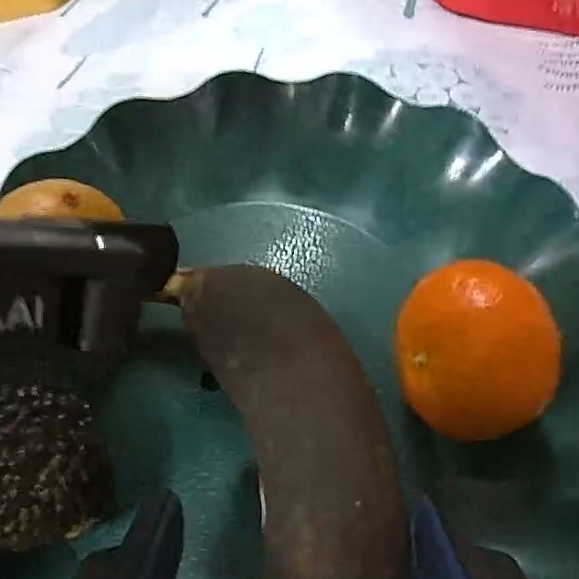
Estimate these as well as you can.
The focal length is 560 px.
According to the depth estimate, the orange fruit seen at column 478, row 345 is 5 inches from the camera.
